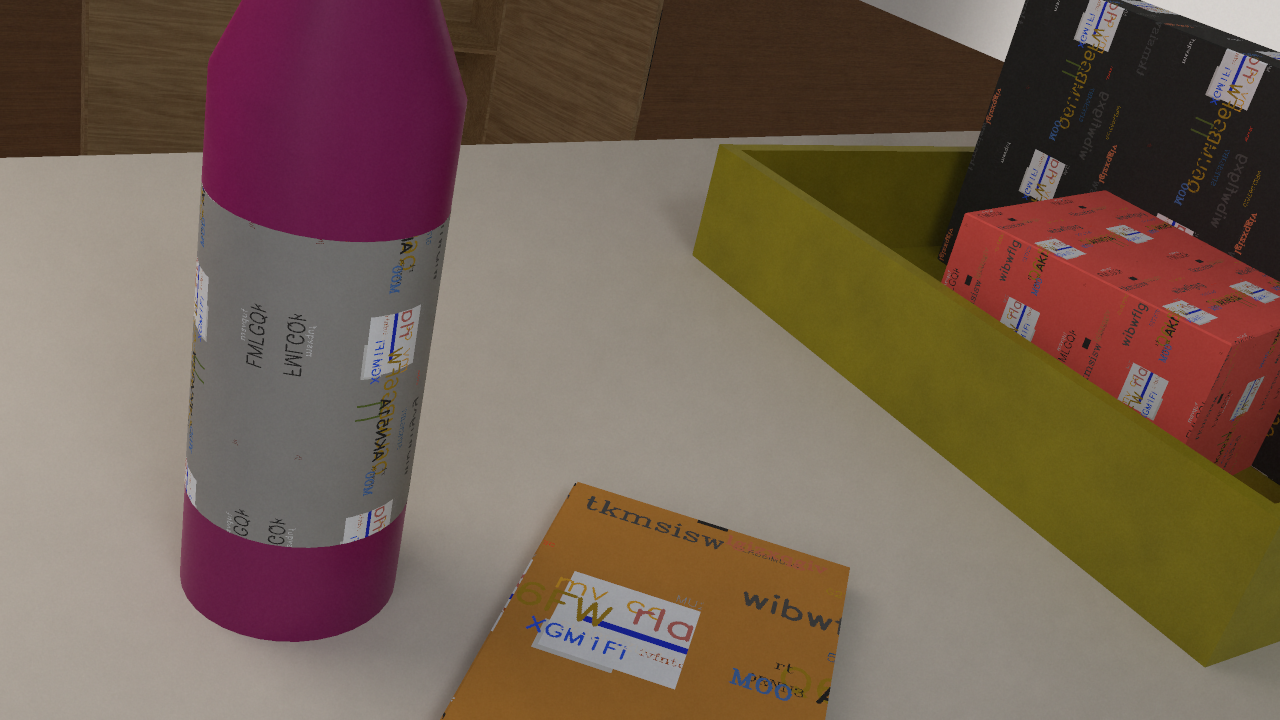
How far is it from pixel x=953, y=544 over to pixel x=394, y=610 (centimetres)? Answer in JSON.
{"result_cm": 25.8}
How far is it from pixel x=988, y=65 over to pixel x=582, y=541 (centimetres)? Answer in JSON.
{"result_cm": 573.0}
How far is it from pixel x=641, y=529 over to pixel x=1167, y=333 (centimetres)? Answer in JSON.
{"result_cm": 27.7}
